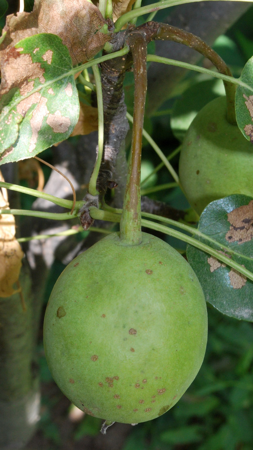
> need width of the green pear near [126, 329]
5.1 cm
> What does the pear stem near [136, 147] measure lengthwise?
6.8 cm
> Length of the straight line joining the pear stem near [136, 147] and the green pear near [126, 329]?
5.7 cm
